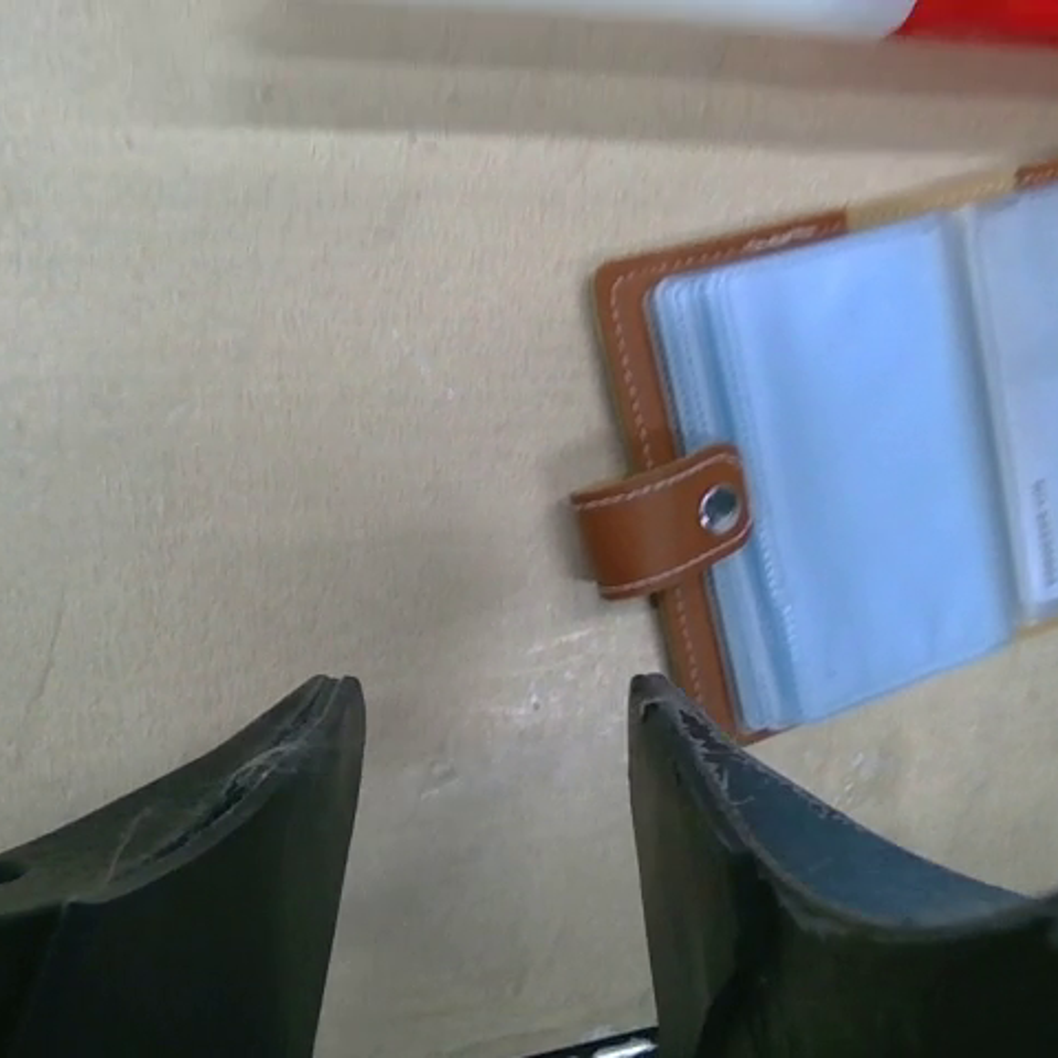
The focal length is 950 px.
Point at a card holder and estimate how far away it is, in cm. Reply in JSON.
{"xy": [944, 353], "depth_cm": 19.6}
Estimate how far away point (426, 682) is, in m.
0.182
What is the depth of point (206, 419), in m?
0.164
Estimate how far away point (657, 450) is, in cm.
18.5
